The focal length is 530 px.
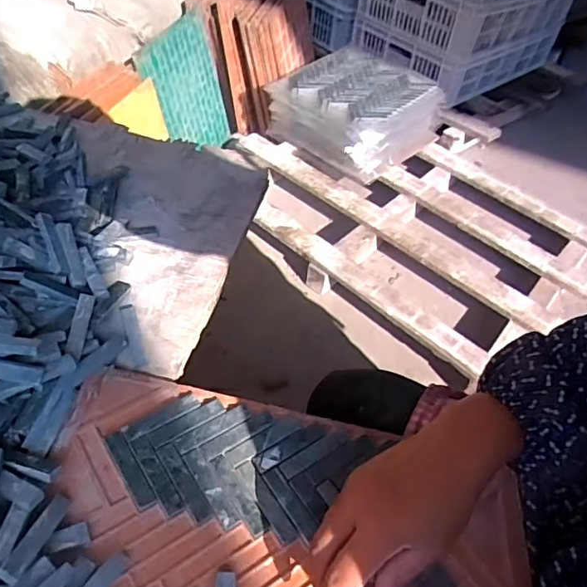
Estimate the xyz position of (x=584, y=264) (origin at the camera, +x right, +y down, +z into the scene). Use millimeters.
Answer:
(629, -63, 1172)

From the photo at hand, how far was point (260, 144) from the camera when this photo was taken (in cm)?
135.1

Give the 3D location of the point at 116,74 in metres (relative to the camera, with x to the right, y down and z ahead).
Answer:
(-0.350, -0.433, 1.040)

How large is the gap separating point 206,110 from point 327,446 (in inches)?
44.09

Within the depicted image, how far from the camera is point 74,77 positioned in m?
0.978

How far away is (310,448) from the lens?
0.413 m

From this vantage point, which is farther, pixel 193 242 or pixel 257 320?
pixel 257 320

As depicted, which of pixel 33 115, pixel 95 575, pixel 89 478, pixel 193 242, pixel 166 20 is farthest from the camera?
pixel 166 20

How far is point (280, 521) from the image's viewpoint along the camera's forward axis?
37.4cm

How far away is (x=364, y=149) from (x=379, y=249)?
0.235 meters

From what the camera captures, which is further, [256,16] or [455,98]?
[455,98]

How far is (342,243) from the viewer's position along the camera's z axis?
44.43 inches

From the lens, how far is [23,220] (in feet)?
1.506

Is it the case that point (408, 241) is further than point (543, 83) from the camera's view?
No

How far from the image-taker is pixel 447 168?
137.6 centimetres

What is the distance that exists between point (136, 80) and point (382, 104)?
0.555m

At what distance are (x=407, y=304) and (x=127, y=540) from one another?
764 millimetres

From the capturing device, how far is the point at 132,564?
344 millimetres

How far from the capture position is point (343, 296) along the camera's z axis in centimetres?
106.8

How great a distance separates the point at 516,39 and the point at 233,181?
49.89 inches

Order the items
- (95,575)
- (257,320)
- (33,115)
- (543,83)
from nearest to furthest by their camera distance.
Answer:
(95,575) < (33,115) < (257,320) < (543,83)

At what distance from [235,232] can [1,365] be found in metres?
0.263

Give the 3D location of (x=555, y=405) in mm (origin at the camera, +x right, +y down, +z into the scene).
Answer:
(158, 68, 326)
